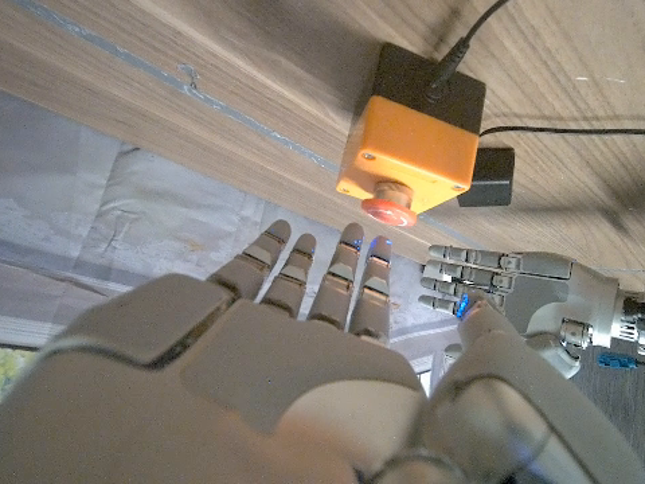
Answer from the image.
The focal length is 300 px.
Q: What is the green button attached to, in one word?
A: Red.
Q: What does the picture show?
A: Two robotic hands are near a box with a push button and cables, against a wood-grain surface.
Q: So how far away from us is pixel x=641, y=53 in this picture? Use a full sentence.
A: From the viewpoint of this photo, pixel x=641, y=53 is 0.140 m away.
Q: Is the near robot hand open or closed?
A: The near hand is open, with its fingers extended.
